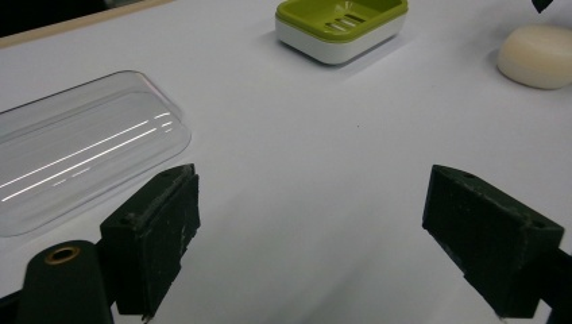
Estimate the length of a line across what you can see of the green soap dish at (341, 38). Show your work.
Real size ≈ 12.8 cm
Edge pixels: (277, 32), (395, 32)
Size in the image = 395 − 277 = 118 px
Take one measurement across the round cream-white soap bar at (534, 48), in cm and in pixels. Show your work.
Real size ≈ 5.6 cm
Edge pixels: (534, 26), (534, 87)
Size in the image = 87 − 26 = 61 px
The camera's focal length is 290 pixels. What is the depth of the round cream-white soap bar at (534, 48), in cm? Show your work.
Distance from the camera = focal length × real size / size in the image = 290 × 5.6 / 61 = 26.6 cm
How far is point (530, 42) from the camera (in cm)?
26.5
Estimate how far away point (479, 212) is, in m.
0.075
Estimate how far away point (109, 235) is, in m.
0.062
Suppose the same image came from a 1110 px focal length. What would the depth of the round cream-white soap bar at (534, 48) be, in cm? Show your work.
Distance from the camera = focal length × real size / size in the image = 1110 × 5.6 / 61 = 101.9 cm
